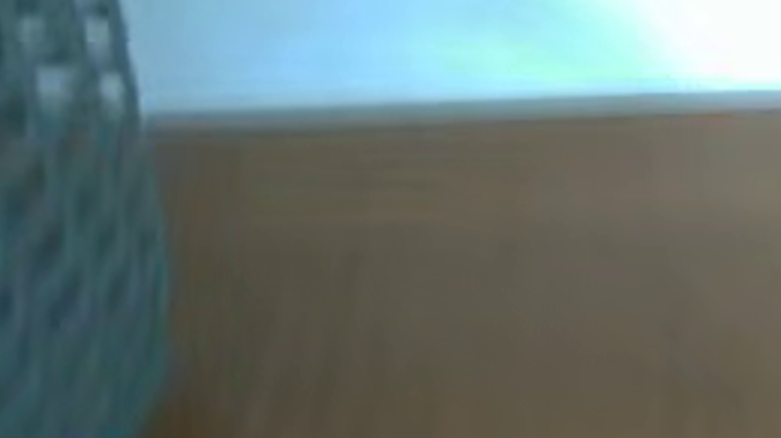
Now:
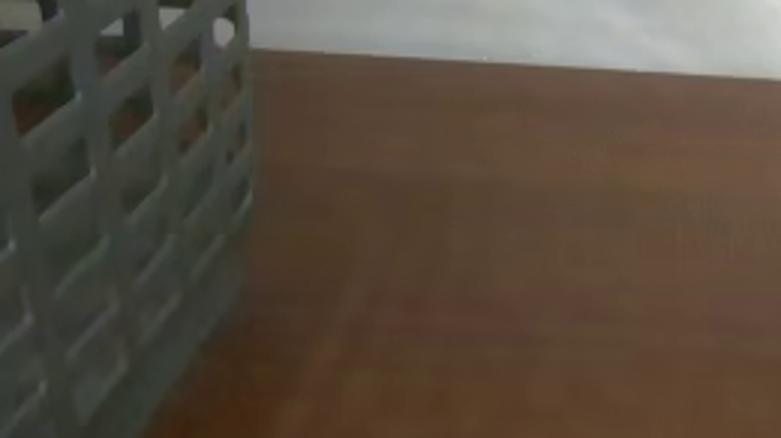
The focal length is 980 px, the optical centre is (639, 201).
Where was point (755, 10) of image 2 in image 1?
[627, 34]
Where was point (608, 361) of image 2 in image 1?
[513, 394]
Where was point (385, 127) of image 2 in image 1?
[288, 184]
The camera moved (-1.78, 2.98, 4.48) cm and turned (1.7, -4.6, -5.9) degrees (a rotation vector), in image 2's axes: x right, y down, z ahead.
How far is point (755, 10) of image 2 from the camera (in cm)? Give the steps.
Match in image 1: (627, 34)
Lens distortion: small
Corrected for the turn = (627, 34) rotated by (-1.7, 4.6, 5.9) degrees = (721, 67)
Disparity in y = 67 − 10 = 57 px
Pixels from centre = 67 − 201 = -134 px
Depth = (focal length × move down − pixels from centre × move ahead) ÷ disparity = (980 × 2.98 − (-134) × 4.48) ÷ 57 = (2920.4 − (-600.32)) ÷ 57 = 3520.72 ÷ 57 = 61.8 cm
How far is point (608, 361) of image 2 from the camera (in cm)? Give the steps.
Match in image 1: (513, 394)
Lens distortion: small
Corrected for the turn = (513, 394) rotated by (-1.7, 4.6, 5.9) degrees = (571, 413)
Disparity in y = 413 − 361 = 52 px
Pixels from centre = 413 − 201 = 212 px
Depth = (focal length × move down − pixels from centre × move ahead) ÷ disparity = (980 × 2.98 − 212 × 4.48) ÷ 52 = (2920.4 − 949.76) ÷ 52 = 1970.64 ÷ 52 = 37.9 cm
